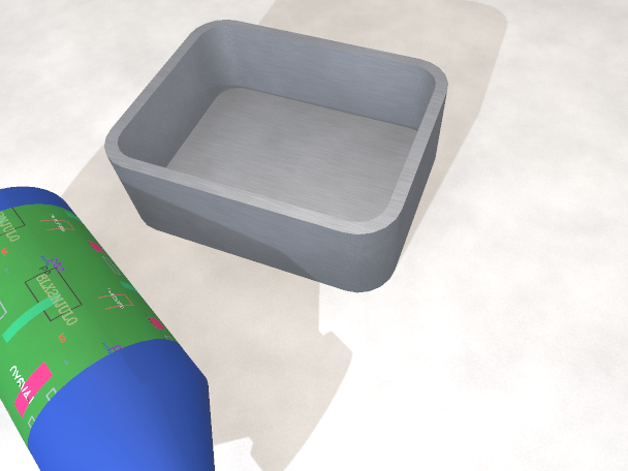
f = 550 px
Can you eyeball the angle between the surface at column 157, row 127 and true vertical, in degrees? 0°
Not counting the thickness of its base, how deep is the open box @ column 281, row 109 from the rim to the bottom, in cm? 5 centimeters
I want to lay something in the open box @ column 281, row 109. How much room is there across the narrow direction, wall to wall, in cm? 11 centimeters
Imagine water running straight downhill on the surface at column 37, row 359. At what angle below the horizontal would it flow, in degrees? 17°
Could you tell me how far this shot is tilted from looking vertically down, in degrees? 34°
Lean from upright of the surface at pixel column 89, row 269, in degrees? 46°
